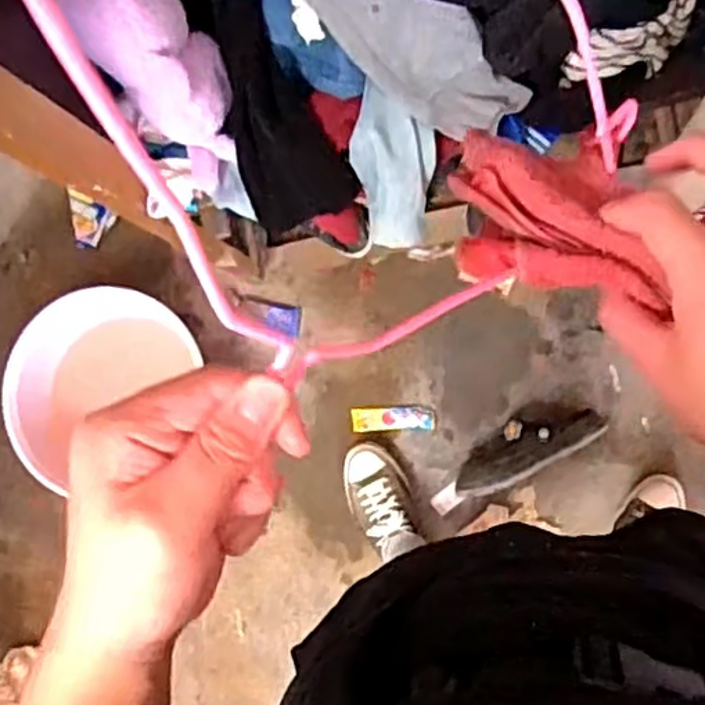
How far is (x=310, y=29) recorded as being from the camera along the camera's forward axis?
94.5 centimetres

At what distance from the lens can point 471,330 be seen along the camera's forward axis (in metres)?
1.42

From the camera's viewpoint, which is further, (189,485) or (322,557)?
(322,557)

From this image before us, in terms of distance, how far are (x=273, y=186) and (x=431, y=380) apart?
53.4 centimetres

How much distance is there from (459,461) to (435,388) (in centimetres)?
13.4

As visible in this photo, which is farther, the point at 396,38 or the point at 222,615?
the point at 222,615

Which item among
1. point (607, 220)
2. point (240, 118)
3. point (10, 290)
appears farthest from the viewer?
point (10, 290)

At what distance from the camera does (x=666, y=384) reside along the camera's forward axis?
379mm

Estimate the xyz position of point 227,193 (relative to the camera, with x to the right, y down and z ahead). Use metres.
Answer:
(-0.151, -0.192, 1.041)

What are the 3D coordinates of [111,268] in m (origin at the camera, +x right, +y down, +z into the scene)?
(-0.469, -0.162, 1.668)

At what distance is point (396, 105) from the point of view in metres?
0.93

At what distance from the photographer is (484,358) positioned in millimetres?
1426

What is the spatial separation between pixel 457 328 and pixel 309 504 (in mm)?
407

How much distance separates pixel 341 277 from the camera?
1481 millimetres

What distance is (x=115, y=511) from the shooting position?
31.3cm

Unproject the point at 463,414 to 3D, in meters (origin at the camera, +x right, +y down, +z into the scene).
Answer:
(0.194, 0.110, 1.440)

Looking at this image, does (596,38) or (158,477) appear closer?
(158,477)

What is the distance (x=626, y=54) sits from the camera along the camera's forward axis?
0.89 metres

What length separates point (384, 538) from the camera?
135.3cm

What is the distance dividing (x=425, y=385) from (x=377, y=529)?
0.27 m

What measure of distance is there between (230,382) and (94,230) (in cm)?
137.9

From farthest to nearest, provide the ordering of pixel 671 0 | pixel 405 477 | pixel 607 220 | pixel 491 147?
pixel 405 477
pixel 671 0
pixel 491 147
pixel 607 220

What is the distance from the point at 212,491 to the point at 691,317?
0.713 feet
